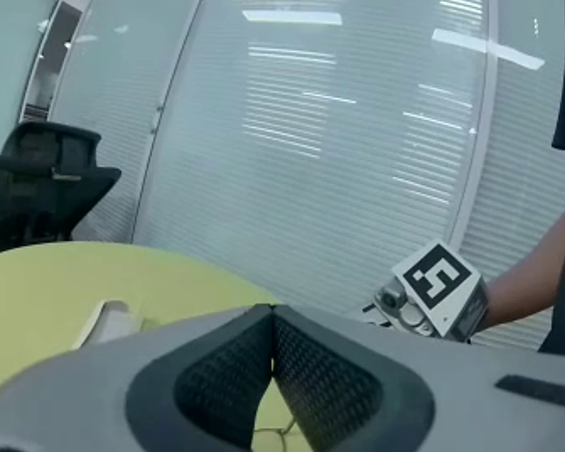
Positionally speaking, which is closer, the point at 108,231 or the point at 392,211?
the point at 392,211

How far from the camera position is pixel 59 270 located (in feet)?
1.564

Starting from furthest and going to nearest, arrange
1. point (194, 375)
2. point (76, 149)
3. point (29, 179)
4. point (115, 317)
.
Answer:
1. point (76, 149)
2. point (29, 179)
3. point (115, 317)
4. point (194, 375)

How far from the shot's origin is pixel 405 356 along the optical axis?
2.78 inches

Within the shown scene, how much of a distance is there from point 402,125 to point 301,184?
13.55 inches

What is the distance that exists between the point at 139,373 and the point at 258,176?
0.771 metres

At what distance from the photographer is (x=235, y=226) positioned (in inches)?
33.39

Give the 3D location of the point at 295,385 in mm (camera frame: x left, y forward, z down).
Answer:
(-6, 96, 63)

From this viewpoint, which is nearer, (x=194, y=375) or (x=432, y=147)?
(x=194, y=375)

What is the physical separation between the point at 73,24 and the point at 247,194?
2698mm

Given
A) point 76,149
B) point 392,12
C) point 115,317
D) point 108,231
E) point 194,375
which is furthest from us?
point 108,231

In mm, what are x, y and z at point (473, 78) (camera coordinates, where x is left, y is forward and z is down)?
(-565, 568, -403)

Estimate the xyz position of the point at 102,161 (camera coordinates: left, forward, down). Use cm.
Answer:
(88.6, 105.2, -29.4)

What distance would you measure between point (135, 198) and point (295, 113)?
2.466ft

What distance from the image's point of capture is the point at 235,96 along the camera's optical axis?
0.798 metres

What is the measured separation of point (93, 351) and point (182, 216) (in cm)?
90.8

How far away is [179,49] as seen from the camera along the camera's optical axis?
84.1 centimetres

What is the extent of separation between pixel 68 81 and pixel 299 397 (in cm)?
197.2

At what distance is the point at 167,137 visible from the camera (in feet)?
2.962

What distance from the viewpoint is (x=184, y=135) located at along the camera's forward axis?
877mm

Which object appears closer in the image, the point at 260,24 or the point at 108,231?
the point at 260,24

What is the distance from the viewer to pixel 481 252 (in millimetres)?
627

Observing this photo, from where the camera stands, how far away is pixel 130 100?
954 mm
